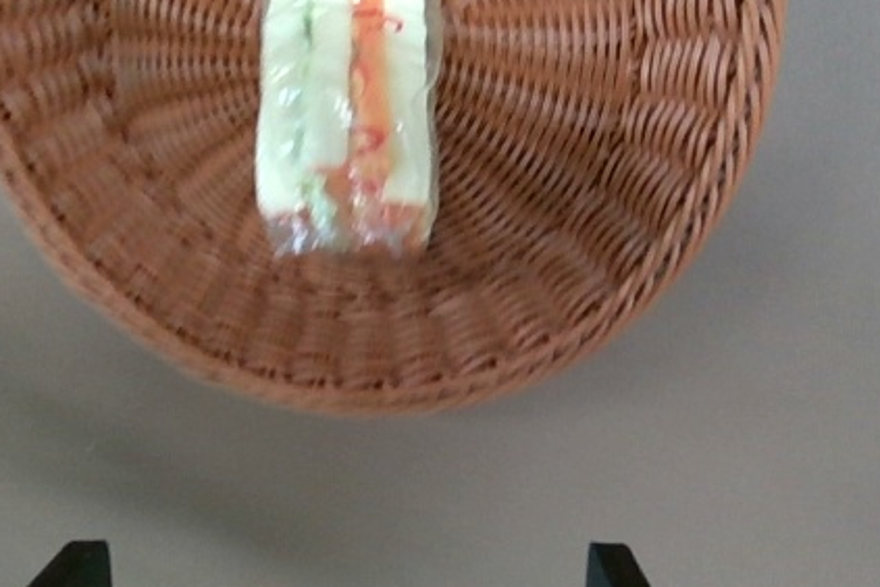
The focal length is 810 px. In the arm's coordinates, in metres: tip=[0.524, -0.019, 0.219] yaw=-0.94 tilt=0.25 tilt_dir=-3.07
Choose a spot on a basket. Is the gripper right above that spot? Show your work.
Basket: pixel (618, 200)
Spot straight below the gripper: (445, 247)
Offset right in the image ≈ 0.070 m
Offset up in the image ≈ 0.026 m
Image right, in the arm's axes = (cos(yaw), sin(yaw)) = (cos(-0.94), sin(-0.94)) = (0.590, -0.808)
Image up, in the arm's axes = (-sin(yaw), cos(yaw)) = (0.808, 0.590)
Move = offset right × image right + offset up × image up = 0.070 × (0.590, -0.808) + 0.026 × (0.808, 0.590) = (0.062, -0.041) m
Target = tip + move = (0.524, -0.019) + (0.062, -0.041) = (0.586, -0.060) m
Distance to move = √(0.062² + (-0.041)²) = 0.074 m
Lined up (within 0.02 m)? 0.074 ≥ 0.02, so no
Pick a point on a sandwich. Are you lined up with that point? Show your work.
Sandwich: pixel (348, 78)
Spot straight below the gripper: (445, 247)
Offset right in the image ≈ -0.021 m
Offset up in the image ≈ 0.082 m
Image right, in the arm's axes = (cos(yaw), sin(yaw)) = (cos(-0.94), sin(-0.94)) = (0.590, -0.808)
Image up, in the arm's axes = (-sin(yaw), cos(yaw)) = (0.808, 0.590)
Move = offset right × image right + offset up × image up = -0.021 × (0.590, -0.808) + 0.082 × (0.808, 0.590) = (0.054, 0.065) m
Target = tip + move = (0.524, -0.019) + (0.054, 0.065) = (0.578, 0.046) m
Distance to move = √(0.054² + 0.065²) = 0.085 m
Lined up (within 0.02 m)? 0.085 ≥ 0.02, so no
